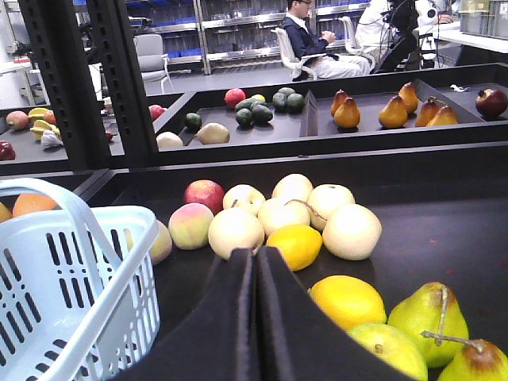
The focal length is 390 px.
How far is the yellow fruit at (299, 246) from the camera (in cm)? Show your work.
True size ≈ 6.5 cm
Endpoints: (281, 227), (313, 260)
Size in the image = sqrt((313 - 281)^2 + (260 - 227)^2) = 46 px
Distance from the camera = focal length * true size / size in the image = 390 * 6.5 / 46 = 55.1 cm
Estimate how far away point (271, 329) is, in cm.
7.9
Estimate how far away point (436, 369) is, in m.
0.389
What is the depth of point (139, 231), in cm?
46.1
